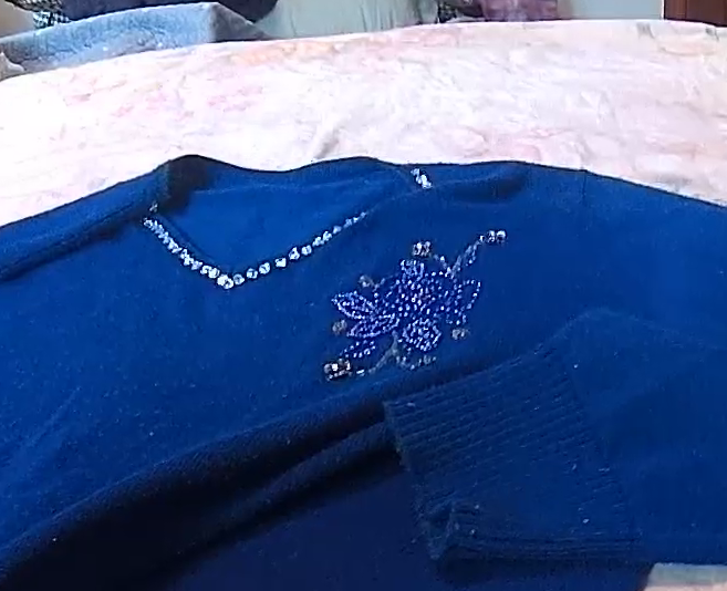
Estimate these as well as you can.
Range to the spot at pixel (685, 269)?
Answer: approx. 32.0 cm
Order the spot at pixel (373, 530) and the spot at pixel (92, 387) by distance to the camera: which is closest?
Answer: the spot at pixel (373, 530)
Determine the distance from the spot at pixel (722, 184) to the spot at pixel (679, 266).
Answer: approx. 12.7 cm
distance camera the spot at pixel (722, 184)
Answer: approx. 42.0 cm
